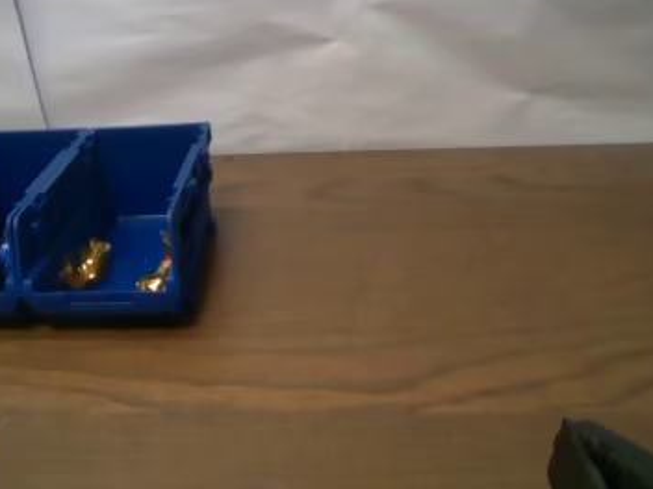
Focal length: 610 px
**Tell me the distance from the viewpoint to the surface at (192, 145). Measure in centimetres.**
45.9 centimetres

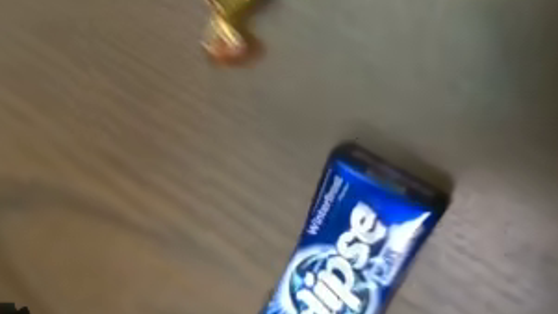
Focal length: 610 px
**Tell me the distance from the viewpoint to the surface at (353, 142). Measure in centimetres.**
20.3 centimetres

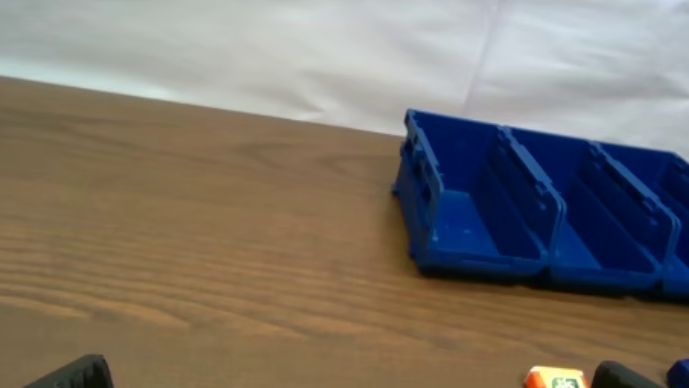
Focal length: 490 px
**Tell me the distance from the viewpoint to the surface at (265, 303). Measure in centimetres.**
33.6 centimetres

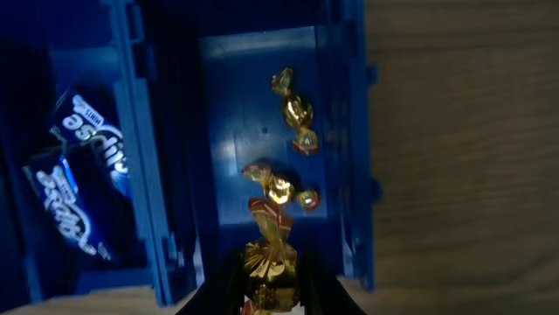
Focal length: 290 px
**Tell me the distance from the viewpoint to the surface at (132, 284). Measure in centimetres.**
18.6 centimetres

